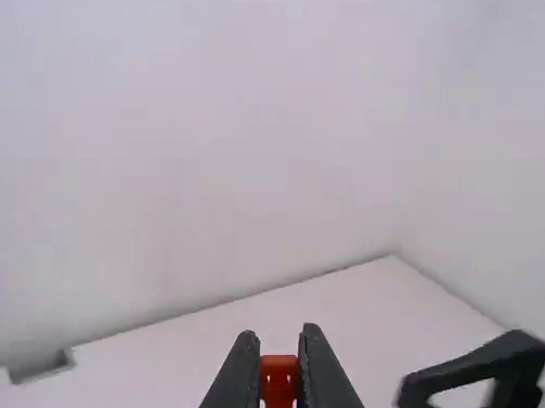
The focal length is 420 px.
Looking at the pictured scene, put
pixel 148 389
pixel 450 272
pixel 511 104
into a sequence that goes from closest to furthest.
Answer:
1. pixel 148 389
2. pixel 511 104
3. pixel 450 272

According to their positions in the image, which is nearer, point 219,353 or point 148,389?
point 148,389

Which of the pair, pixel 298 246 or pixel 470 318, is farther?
pixel 470 318

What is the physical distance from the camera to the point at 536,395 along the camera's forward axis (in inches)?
7.46

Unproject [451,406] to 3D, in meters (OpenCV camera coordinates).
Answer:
(0.260, 0.295, 0.611)

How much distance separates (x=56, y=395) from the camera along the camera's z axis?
45.2 cm

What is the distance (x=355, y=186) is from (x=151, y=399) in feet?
1.67

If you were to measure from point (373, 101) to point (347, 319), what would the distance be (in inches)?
15.03

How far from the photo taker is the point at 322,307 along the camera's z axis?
2.463 feet

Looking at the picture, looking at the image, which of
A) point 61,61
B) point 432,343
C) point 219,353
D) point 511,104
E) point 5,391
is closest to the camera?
point 61,61

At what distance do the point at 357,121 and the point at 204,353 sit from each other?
1.443 ft

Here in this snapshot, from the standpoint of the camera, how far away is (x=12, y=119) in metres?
0.38

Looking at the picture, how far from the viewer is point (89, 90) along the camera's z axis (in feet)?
1.34

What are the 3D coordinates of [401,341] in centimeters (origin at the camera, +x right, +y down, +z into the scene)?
(22.3, 23.7, 72.8)

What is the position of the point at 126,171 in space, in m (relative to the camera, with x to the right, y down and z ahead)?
(-0.164, -0.037, 0.474)

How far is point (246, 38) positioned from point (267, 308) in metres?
0.42

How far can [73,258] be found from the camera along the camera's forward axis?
18.96 inches

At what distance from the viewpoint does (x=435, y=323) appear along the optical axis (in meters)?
0.82

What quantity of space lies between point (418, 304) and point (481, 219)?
0.23m

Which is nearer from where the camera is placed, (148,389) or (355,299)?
(148,389)

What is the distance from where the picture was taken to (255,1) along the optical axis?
1.574 ft

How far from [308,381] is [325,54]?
1.897 feet

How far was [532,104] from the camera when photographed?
2.644ft
